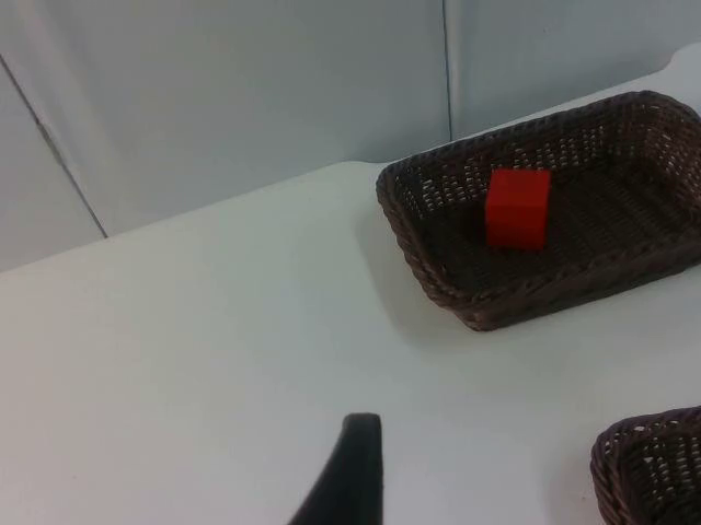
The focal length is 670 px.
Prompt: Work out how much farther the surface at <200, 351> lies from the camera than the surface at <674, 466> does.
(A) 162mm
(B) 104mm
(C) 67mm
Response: A

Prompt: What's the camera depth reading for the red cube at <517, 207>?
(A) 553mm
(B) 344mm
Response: A

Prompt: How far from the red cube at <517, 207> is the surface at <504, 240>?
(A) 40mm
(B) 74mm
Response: A

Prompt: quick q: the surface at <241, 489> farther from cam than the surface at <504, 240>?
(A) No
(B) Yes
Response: A

